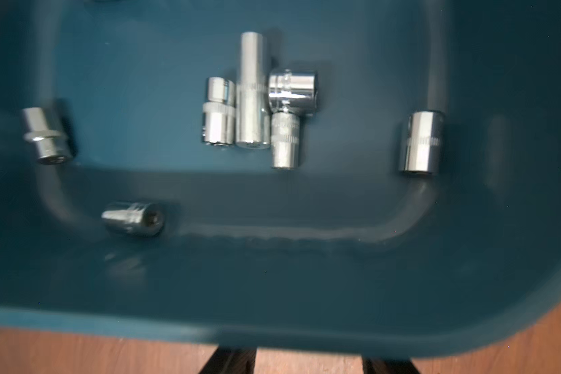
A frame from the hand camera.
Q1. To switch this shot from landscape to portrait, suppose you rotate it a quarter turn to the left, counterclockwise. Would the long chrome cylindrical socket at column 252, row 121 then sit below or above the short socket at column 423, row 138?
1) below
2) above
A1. 1

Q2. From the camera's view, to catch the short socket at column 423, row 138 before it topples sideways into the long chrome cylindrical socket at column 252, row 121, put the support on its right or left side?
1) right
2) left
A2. 2

